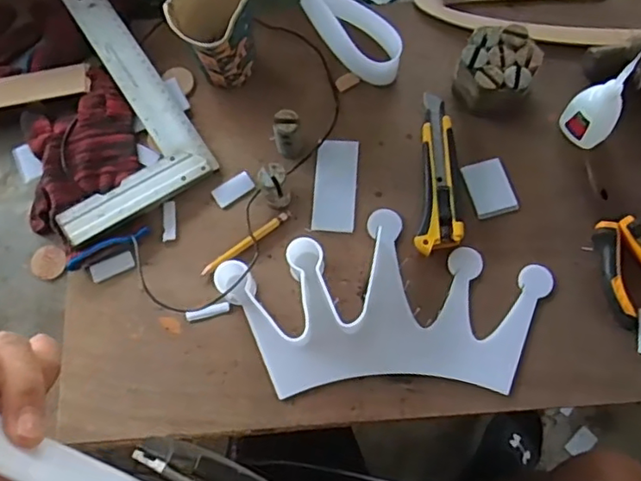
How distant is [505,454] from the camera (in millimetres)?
1114

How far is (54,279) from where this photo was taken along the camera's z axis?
1.831 ft

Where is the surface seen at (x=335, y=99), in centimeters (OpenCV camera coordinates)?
(1.5, -14.0, 58.4)

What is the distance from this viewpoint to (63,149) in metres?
0.563

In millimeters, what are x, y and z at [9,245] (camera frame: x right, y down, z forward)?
(-302, 5, 573)

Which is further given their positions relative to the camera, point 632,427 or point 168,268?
point 632,427

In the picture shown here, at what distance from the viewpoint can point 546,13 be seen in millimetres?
606

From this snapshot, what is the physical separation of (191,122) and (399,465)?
2.885 feet

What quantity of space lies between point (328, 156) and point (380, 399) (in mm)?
229

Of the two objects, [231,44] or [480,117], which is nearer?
[231,44]

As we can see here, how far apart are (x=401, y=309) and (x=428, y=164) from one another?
13.9cm

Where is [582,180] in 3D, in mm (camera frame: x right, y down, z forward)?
(245, -56, 546)

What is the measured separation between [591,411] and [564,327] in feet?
2.617

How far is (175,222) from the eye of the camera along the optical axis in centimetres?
55.3

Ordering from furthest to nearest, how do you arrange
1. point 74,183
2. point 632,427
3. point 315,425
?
point 632,427 > point 74,183 > point 315,425

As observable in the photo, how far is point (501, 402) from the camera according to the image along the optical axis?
1.626 feet

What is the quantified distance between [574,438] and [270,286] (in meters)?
0.913

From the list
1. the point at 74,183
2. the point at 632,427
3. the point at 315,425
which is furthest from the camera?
the point at 632,427

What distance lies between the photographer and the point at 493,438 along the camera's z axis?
114.0 cm

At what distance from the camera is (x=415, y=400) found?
0.503m

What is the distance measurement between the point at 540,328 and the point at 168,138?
0.384 metres

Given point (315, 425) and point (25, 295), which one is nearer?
point (315, 425)

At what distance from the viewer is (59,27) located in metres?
0.625
